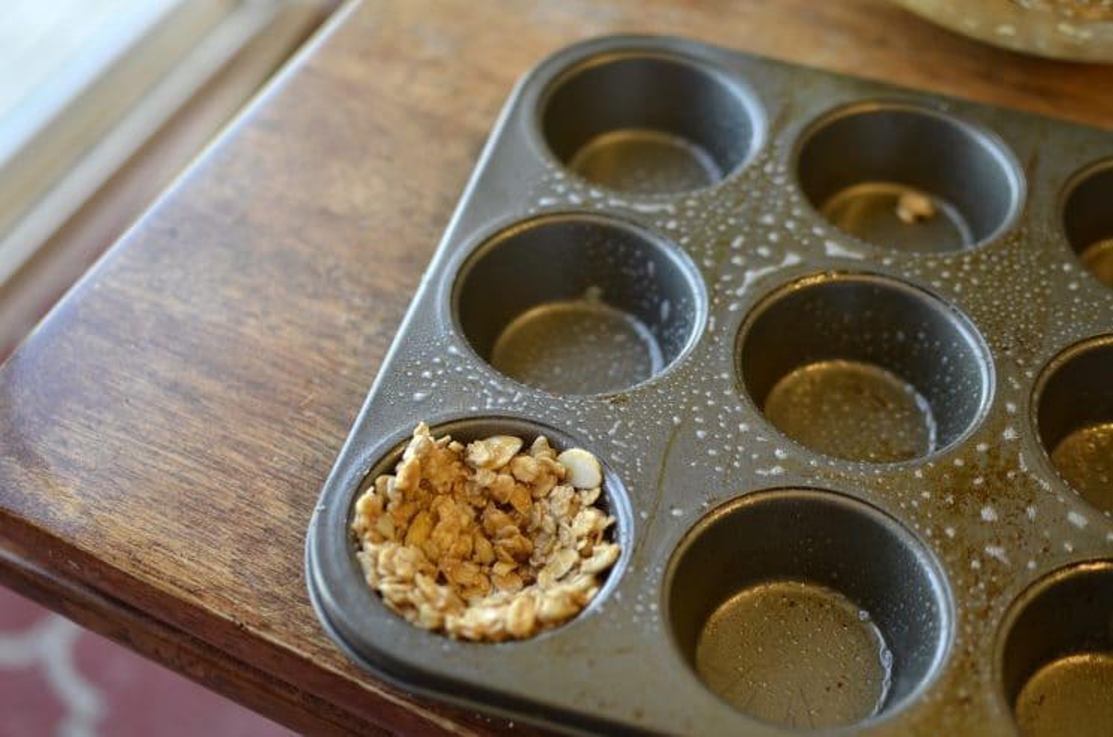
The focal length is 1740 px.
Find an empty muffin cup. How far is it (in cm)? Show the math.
Location: (807, 609)
Endpoints: (667, 579), (947, 639)
Apparent size = √((947 − 667)² + (639 − 579)²) = 286 px
True size ≈ 7.2 cm
Depth = focal length × true size / apparent size = 1740 × 7.2 / 286 = 43.8 cm
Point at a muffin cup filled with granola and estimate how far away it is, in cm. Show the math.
Location: (486, 534)
Endpoints: (351, 531), (617, 546)
Apparent size = √((617 − 351)² + (546 − 531)²) = 266 px
True size ≈ 6.6 cm
Depth = focal length × true size / apparent size = 1740 × 6.6 / 266 = 43.2 cm
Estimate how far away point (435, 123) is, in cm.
54.6
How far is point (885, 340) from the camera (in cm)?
49.7
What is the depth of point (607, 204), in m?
0.498
